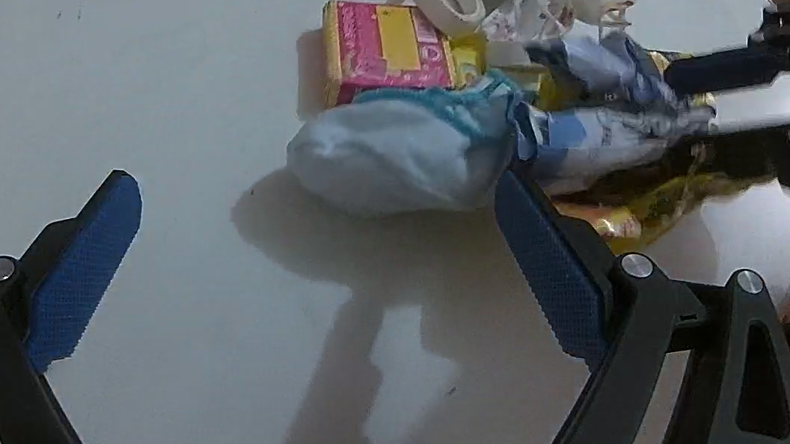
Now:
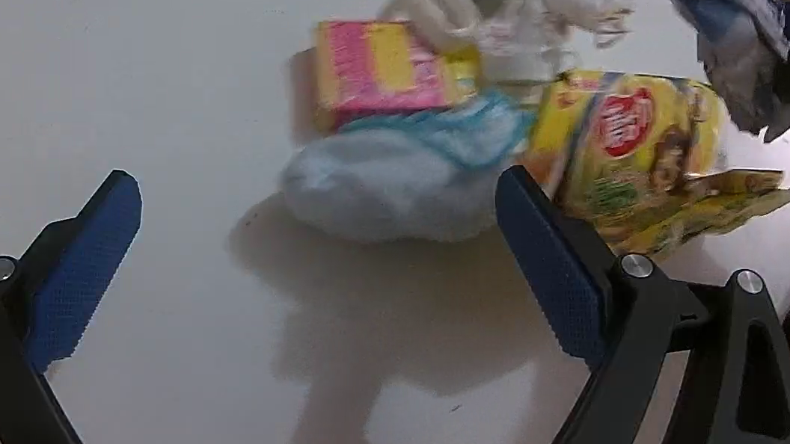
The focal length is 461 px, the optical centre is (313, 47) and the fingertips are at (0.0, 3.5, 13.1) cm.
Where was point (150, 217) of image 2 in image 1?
[153, 203]
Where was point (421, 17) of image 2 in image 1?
[428, 3]
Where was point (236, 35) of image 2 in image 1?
[248, 12]
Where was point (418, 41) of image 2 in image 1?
[424, 24]
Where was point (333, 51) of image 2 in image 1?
[343, 28]
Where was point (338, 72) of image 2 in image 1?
[348, 48]
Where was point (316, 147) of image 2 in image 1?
[327, 117]
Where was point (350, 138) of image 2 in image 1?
[361, 108]
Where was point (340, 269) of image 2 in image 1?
[347, 242]
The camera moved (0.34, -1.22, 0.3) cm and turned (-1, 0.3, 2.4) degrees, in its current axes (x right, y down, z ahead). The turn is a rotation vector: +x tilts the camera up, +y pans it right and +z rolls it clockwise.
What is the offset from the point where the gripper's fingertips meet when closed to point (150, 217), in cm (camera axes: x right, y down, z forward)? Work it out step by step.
Same point in image 1: (153, 203)
Lens distortion: too large to triangulate
Depth by eye ≈ 14.9 cm
Right of the camera ≈ -5.8 cm
Down from the camera ≈ 6.1 cm
From the fingertips = (right, down, depth) - fingertips = (-5.8, 6.1, 14.9) - (0.0, 3.5, 13.1) = (-5.8, 2.6, 1.8) cm
If I closed now, would that point be between the fingertips? no
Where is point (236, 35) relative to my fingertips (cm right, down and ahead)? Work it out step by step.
Same point in image 1: (248, 12)
Lens distortion: small
Without the rotation = (248, 12) rotated by (1, -0.3, -2.4) degrees = (244, 7)
Parallax in y = 7 - 35 = -28 px
Pixels from centre = 7 - 47 = -40 px
Depth = (focal length · move down - pixels from centre · move ahead) / parallax = (461 · (-1.22) - (-40) · 0.3) / (-28) = (-562.42 - (-12)) / (-28) = -550.42 / (-28) = 19.7 cm
Right of the camera = (x - centre x) · depth / focal length = (236 - 313) · 19.7 / 461 = -3.3 cm
Down from the camera = (y - centre y) · depth / focal length = (35 - 47) · 19.7 / 461 = -0.5 cm
From the fingertips = (right, down, depth) - fingertips = (-3.3, -0.5, 19.7) - (0.0, 3.5, 13.1) = (-3.3, -4.0, 6.6) cm
If I closed now, would that point be between the fingertips? no
